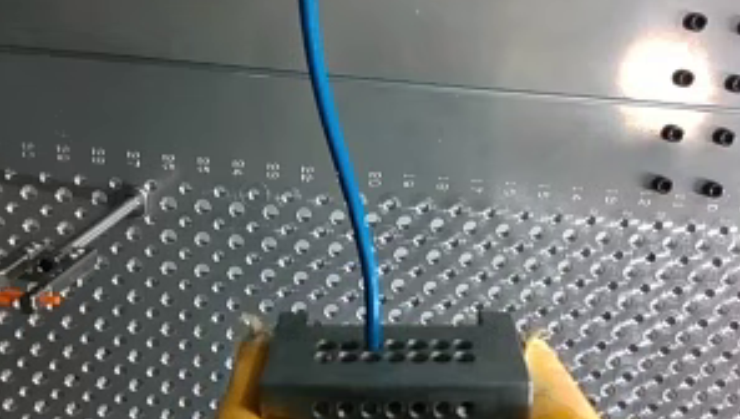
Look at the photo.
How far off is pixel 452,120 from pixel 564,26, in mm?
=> 79 millimeters.
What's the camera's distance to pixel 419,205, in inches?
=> 17.6 inches.
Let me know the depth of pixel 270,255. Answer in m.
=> 0.452 meters.
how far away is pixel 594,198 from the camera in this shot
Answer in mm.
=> 442 millimeters.
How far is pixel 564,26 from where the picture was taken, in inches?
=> 16.5 inches.
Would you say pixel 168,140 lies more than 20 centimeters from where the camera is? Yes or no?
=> Yes.
